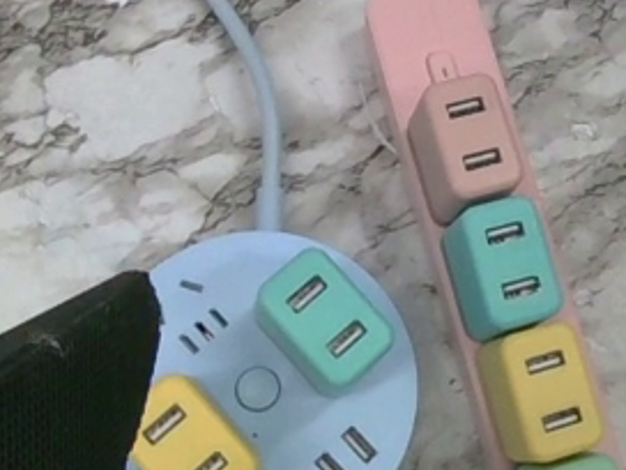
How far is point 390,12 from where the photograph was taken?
37.4 cm

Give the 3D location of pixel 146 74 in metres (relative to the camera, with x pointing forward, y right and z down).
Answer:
(0.395, -0.062, -0.062)

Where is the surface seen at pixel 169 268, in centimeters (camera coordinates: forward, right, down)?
(35.2, -4.7, 1.1)

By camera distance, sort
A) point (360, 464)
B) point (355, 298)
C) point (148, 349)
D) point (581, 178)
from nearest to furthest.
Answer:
point (148, 349) → point (355, 298) → point (360, 464) → point (581, 178)

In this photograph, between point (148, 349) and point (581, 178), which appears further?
point (581, 178)

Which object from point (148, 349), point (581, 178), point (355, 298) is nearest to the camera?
point (148, 349)

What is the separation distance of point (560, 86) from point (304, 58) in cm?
10.5

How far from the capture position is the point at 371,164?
15.37 inches

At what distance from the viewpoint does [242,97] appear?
1.295 ft

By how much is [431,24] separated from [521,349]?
135mm

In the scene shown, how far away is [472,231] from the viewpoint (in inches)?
12.24

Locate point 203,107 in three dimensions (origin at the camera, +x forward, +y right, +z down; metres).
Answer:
(0.393, -0.040, -0.050)

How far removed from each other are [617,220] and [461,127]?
0.354 ft

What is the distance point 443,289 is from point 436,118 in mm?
70

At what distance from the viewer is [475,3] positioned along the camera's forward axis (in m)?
0.375

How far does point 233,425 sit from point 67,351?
19.3 cm

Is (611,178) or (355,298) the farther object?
(611,178)

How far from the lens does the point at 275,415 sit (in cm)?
34.3

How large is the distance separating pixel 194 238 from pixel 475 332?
11.5cm

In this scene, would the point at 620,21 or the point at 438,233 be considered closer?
the point at 438,233

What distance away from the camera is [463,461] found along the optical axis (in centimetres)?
37.1

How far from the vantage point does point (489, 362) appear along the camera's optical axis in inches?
12.74

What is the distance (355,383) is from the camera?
31.8cm
